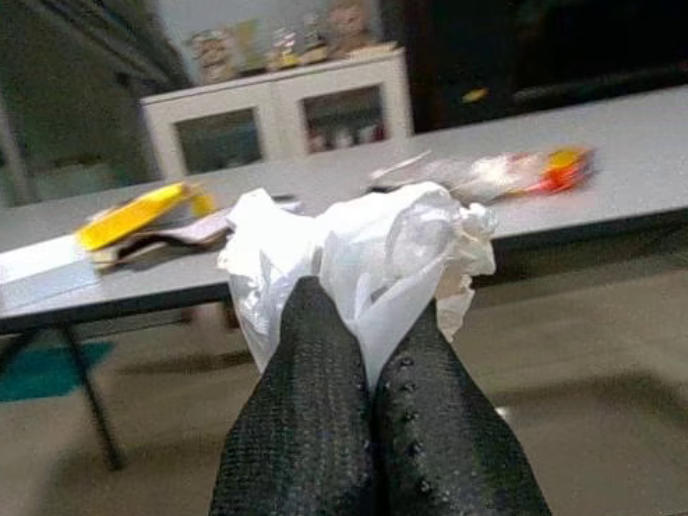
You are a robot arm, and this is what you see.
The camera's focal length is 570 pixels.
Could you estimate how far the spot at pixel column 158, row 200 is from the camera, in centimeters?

76.9 cm.

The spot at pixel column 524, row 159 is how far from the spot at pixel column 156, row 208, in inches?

19.1 in.

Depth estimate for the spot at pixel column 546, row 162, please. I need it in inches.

26.4 in.

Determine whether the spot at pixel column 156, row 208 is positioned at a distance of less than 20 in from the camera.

No.

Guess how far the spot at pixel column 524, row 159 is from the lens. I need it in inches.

27.1 in.

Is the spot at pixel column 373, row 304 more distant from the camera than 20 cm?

No.

